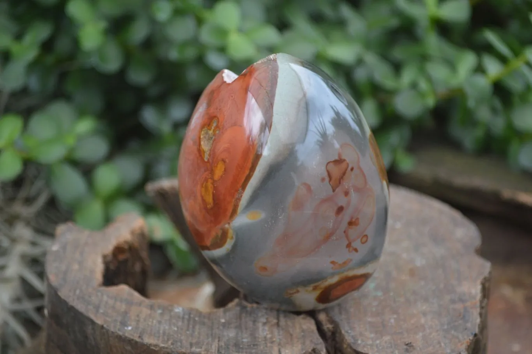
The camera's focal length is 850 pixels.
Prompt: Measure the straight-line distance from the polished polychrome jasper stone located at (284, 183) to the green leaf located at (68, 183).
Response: It comes to 19.1 cm.

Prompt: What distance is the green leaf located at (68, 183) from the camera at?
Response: The green leaf located at (68, 183) sits about 47.7 cm away.

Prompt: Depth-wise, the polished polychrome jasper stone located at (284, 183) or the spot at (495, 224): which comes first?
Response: the polished polychrome jasper stone located at (284, 183)

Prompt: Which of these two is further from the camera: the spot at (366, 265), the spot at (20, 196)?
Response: The spot at (20, 196) is the more distant one.

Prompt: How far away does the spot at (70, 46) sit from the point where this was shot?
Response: The spot at (70, 46) sits about 52.2 cm away.

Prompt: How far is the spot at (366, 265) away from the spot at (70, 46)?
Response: They're about 26.2 cm apart.

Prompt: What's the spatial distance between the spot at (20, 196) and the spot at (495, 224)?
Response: About 30.6 cm.

